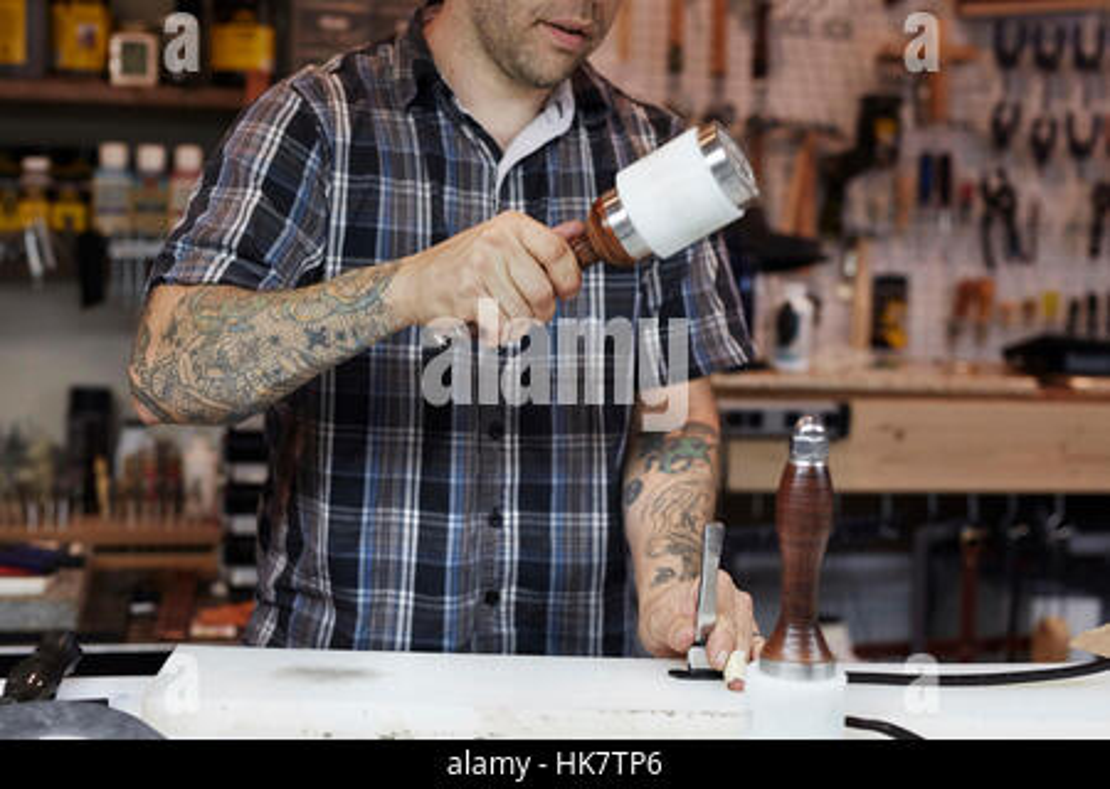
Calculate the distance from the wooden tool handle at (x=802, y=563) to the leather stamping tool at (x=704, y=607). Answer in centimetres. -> Just about 21 centimetres.
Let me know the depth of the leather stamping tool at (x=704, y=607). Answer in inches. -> It's roughly 62 inches from the lens.
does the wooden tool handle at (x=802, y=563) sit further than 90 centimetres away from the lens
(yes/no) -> Yes.
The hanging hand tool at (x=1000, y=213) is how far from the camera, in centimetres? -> That's 414 centimetres.
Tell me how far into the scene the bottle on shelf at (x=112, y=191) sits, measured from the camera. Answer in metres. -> The bottle on shelf at (x=112, y=191) sits about 3.25 metres away.
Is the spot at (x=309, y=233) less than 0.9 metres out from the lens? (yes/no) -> No.
